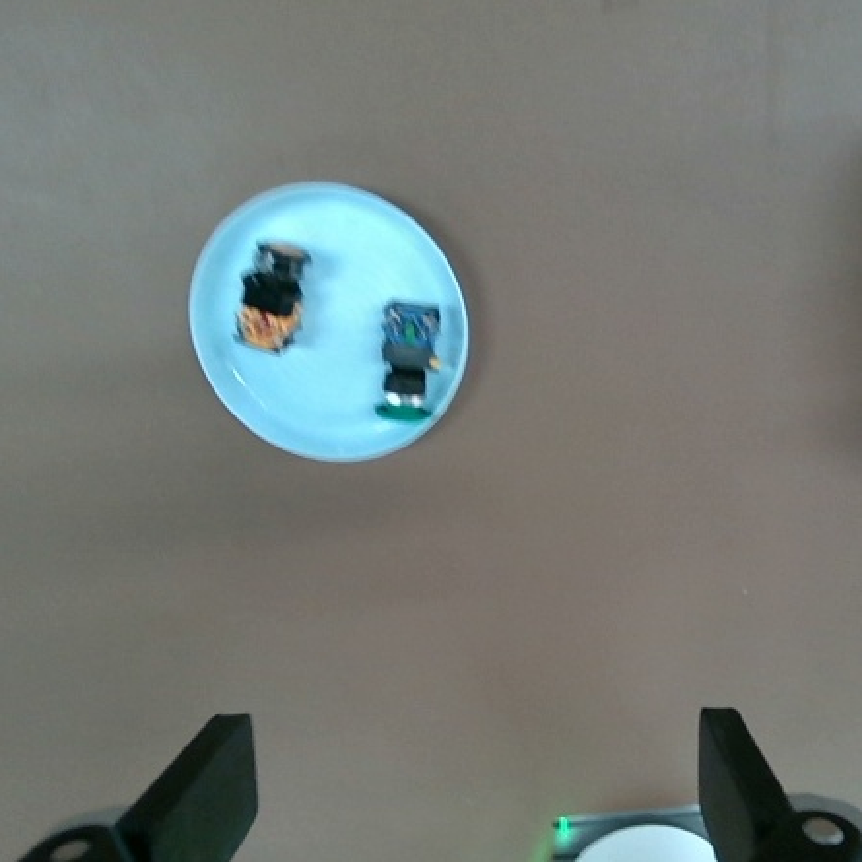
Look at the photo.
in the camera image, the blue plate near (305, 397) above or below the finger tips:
above
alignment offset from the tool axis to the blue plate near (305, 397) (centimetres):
left by 14.8 and up by 6.2
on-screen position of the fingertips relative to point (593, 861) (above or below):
above
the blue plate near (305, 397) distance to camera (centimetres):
52.9
